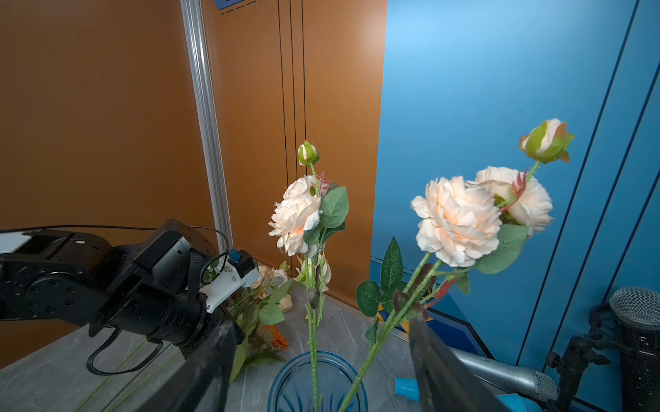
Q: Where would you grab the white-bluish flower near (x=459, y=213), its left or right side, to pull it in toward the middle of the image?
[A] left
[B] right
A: [A]
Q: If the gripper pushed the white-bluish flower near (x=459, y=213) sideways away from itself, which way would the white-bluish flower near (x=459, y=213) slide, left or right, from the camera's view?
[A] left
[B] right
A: [B]
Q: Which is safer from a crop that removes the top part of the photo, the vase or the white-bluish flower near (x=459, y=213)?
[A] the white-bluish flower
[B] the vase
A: [B]
